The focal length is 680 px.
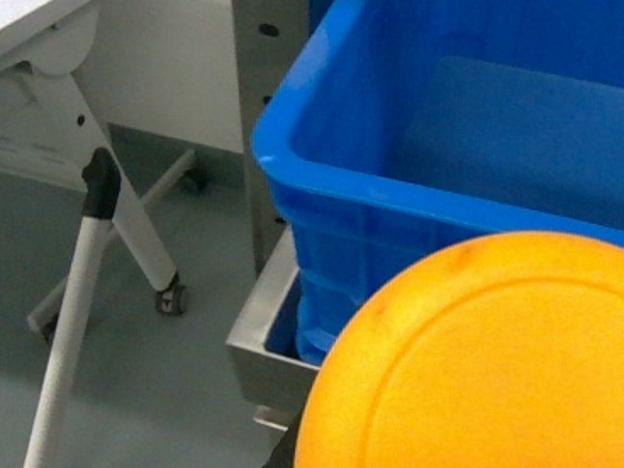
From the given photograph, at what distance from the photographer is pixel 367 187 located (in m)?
0.25

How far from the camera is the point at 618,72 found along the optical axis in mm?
507

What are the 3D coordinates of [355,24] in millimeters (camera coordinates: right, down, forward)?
(21, -103, 331)

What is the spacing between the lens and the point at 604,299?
0.07 metres

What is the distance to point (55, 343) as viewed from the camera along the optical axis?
1043mm

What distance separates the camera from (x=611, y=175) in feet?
1.52

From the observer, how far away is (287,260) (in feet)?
1.38

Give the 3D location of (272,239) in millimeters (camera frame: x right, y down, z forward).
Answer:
(-29, 4, 519)

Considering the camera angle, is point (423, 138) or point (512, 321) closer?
point (512, 321)

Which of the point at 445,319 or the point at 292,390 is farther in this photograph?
the point at 292,390

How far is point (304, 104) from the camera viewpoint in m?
0.29

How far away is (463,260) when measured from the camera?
2.93 inches

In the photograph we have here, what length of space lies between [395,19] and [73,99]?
681 millimetres

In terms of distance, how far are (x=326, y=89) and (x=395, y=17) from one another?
0.12 m

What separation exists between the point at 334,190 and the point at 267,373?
0.17 meters

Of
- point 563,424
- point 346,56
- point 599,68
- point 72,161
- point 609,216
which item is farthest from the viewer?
point 72,161

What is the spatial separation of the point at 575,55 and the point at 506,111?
2.94 inches

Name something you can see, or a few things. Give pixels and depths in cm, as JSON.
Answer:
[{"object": "yellow button", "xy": [546, 423], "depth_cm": 6.7}]
